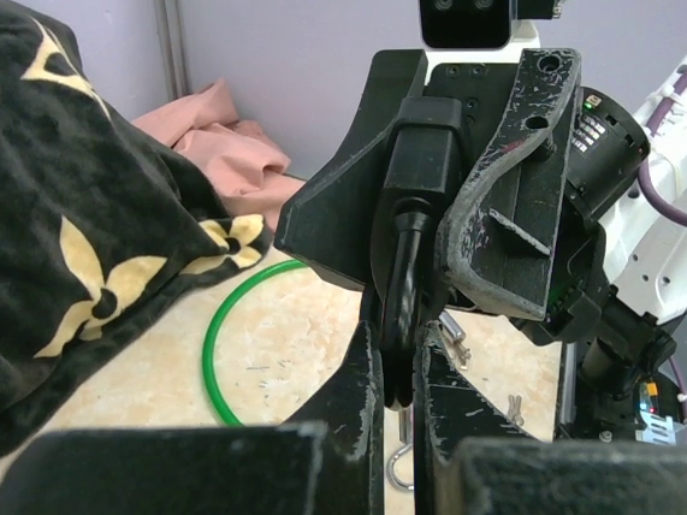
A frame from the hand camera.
In this image, the depth of point (x=256, y=314) is roughly 25.6 inches.
Between point (x=285, y=323) and point (x=528, y=462), the one that lies farther from the camera is point (x=285, y=323).
Point (x=197, y=189) has a depth from the camera of 27.8 inches.
